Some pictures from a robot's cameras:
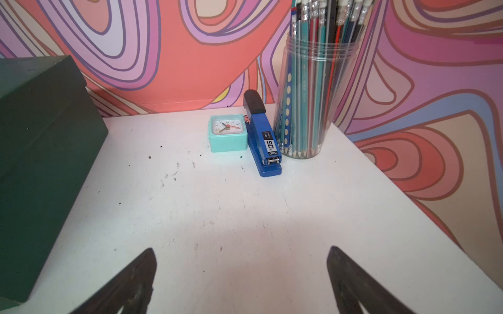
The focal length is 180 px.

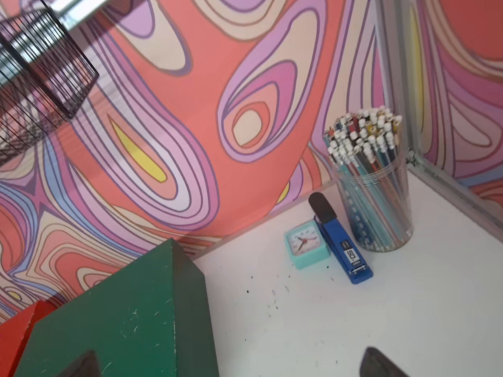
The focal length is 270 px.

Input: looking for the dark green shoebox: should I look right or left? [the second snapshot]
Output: left
